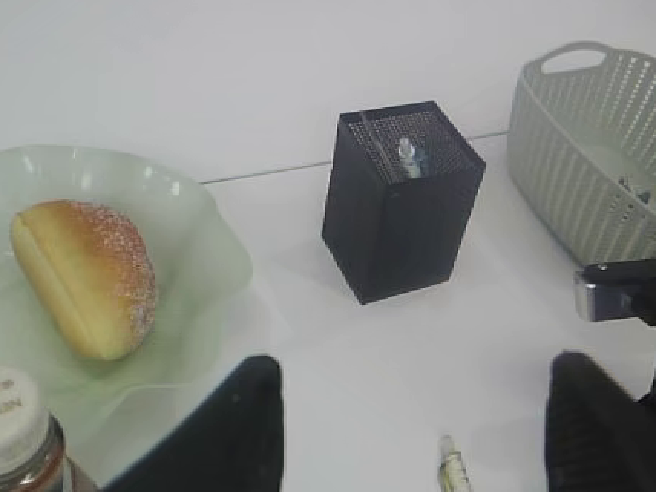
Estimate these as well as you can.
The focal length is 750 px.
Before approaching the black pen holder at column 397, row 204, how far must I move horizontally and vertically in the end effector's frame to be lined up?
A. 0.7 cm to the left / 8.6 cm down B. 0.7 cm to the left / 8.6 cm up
A

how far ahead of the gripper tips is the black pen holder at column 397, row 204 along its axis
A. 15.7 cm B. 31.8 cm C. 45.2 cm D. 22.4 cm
B

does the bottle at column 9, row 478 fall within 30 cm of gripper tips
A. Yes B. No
A

